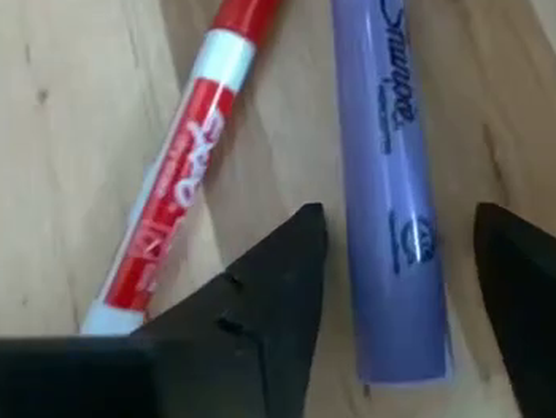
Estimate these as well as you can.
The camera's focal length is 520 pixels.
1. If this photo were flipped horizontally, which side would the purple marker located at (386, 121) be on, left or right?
Left.
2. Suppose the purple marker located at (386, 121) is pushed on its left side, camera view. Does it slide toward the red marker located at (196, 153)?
No.
